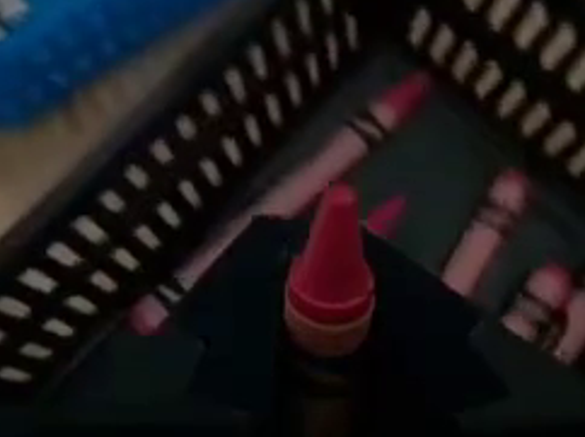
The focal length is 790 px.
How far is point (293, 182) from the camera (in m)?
0.185
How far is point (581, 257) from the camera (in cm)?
18.0
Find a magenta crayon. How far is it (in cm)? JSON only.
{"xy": [504, 208], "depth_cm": 18.1}
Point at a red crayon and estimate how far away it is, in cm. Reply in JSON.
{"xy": [332, 295], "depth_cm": 8.1}
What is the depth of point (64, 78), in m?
0.185
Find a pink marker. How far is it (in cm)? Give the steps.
Location: (363, 133)
Edges: (137, 327), (427, 79)
Size in the image = √((427 - 137)² + (327 - 79)²) = 382 px
Physical size ≈ 9.1 cm
Depth = focal length × physical size / size in the image = 790 × 9.1 / 382 = 18.8 cm
